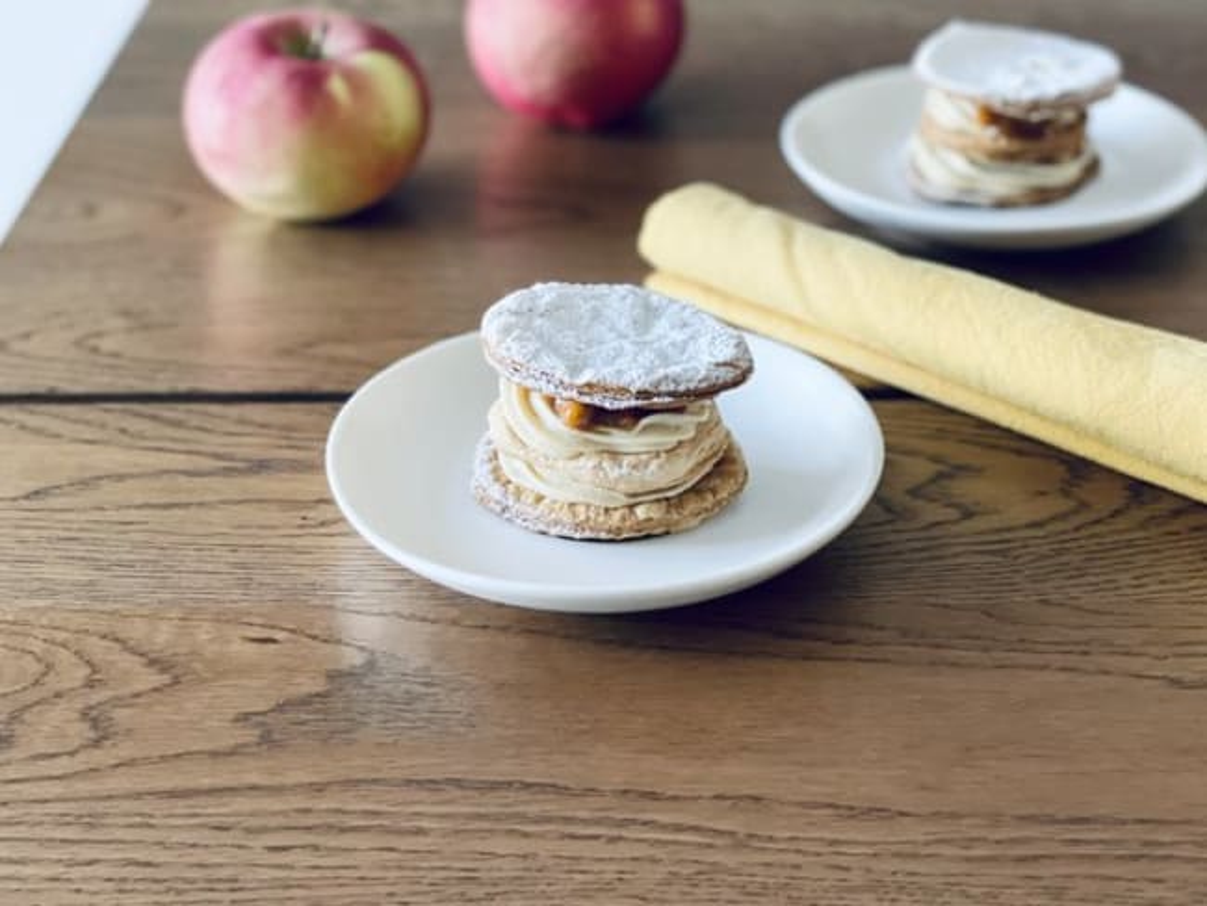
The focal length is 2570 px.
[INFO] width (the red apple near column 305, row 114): 8.4 centimeters.
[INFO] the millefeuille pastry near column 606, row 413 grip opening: 7.4 centimeters.
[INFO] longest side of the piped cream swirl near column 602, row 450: 6.0 centimeters.
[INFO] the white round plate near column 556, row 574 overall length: 15.0 centimeters.
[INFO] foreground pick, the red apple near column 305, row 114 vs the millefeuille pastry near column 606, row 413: The millefeuille pastry.
